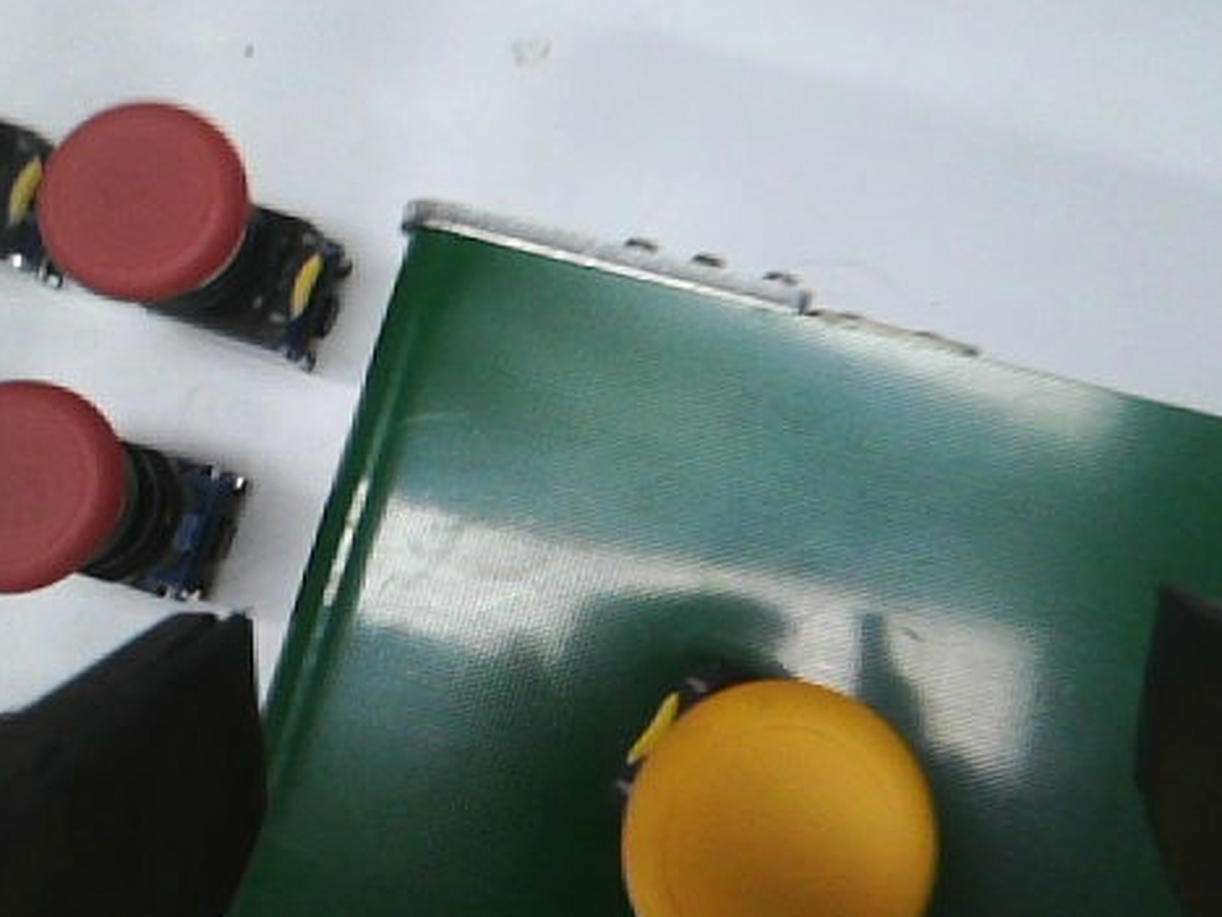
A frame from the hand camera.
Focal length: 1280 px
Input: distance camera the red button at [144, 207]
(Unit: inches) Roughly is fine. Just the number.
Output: 9
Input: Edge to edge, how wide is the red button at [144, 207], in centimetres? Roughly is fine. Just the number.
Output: 4
